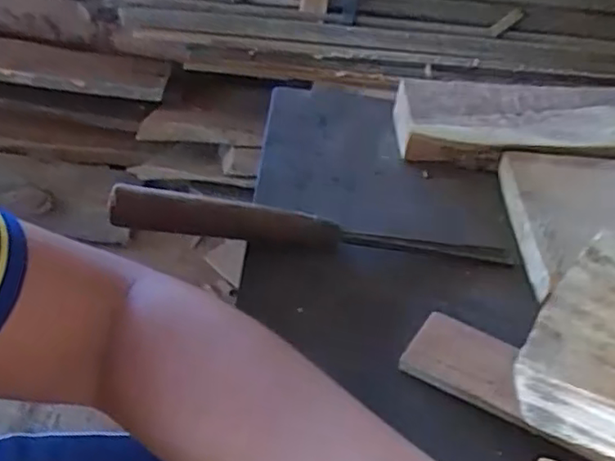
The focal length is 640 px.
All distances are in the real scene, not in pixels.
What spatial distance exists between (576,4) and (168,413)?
1208 millimetres

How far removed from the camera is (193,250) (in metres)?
0.45

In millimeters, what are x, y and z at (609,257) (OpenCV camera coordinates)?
(88, 8, 186)

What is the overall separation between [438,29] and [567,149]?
849mm

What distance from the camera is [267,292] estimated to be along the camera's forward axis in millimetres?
444

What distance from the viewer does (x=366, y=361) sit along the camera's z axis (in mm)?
418

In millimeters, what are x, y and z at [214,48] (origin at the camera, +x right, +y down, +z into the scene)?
(-187, -367, 1290)

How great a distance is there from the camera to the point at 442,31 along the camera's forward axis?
1307 mm

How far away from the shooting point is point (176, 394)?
326mm

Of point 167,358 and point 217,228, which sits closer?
point 167,358

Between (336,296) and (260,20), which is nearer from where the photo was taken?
(336,296)

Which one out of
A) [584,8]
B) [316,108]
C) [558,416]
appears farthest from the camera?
[584,8]

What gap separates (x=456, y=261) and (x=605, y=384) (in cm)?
31.8

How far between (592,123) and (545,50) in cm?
83.2

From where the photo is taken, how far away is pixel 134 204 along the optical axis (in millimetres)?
459

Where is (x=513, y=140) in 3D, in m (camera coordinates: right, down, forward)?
(0.173, -0.076, 0.536)

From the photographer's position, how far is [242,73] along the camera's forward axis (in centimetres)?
132.5

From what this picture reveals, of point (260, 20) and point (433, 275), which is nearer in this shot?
point (433, 275)

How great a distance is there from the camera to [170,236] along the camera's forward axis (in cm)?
45.0

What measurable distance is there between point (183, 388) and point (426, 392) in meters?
0.16

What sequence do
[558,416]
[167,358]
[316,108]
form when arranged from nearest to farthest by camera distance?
1. [558,416]
2. [167,358]
3. [316,108]

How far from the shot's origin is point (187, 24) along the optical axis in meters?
1.29
